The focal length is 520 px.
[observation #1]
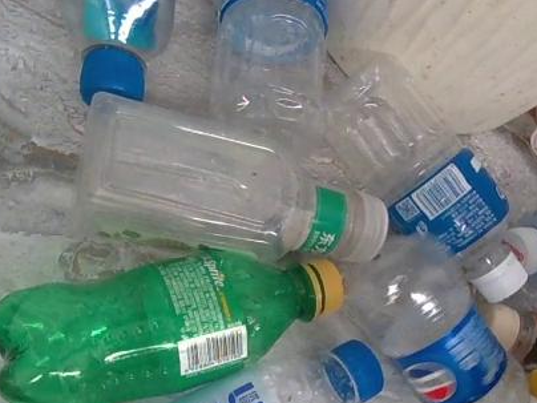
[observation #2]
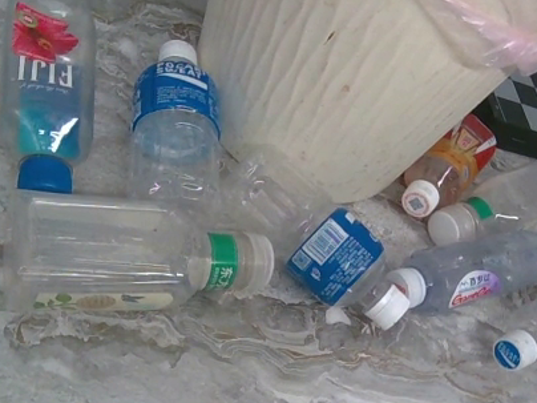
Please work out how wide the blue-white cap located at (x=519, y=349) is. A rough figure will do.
Roughly 35 mm

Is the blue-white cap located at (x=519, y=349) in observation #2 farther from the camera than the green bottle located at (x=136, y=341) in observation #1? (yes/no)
Yes

